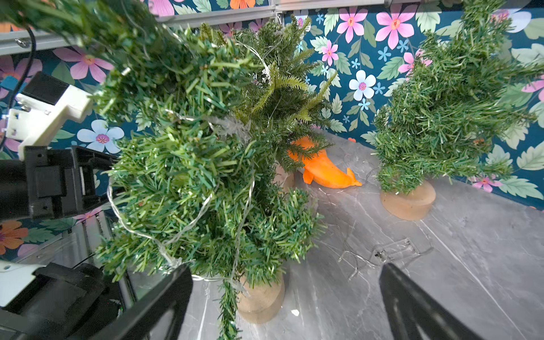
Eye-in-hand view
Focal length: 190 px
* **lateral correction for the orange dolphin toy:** right
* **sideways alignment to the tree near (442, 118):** right: 0.232 metres
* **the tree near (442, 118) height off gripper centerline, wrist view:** up: 0.022 metres
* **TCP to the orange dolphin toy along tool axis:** 0.388 metres
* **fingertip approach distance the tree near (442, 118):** 0.214 metres
